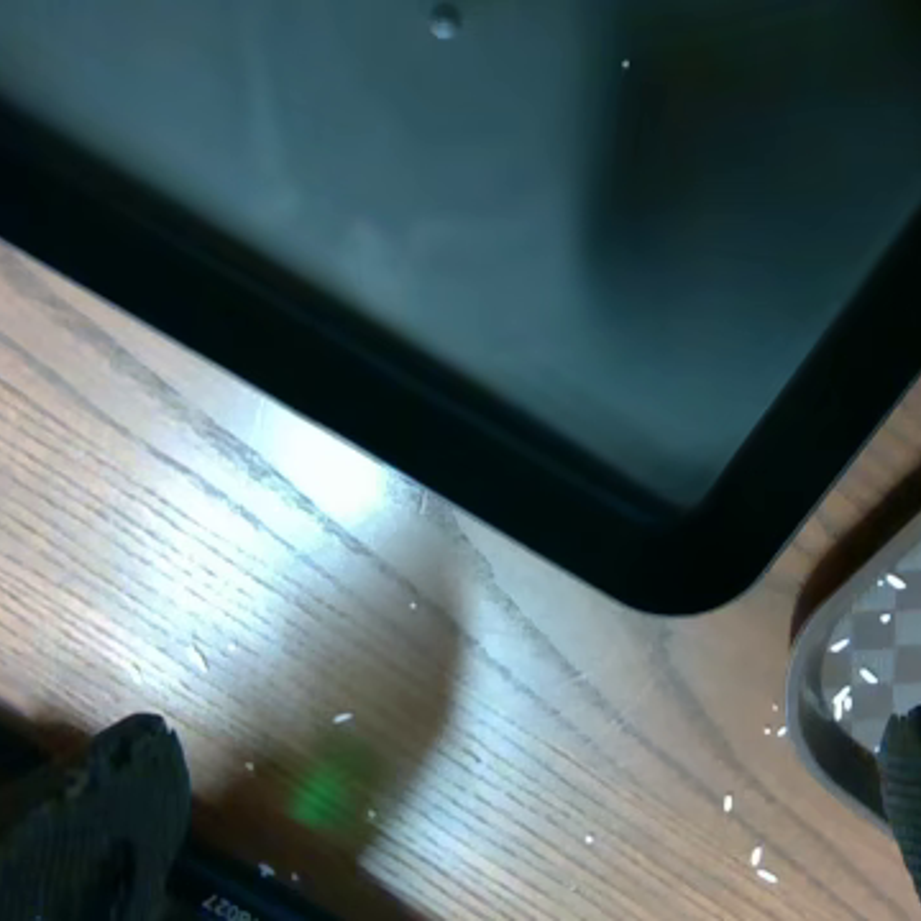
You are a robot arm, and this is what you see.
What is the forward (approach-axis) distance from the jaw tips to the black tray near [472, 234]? I'd say 15.0 cm.
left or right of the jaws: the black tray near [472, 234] Left, that's it.
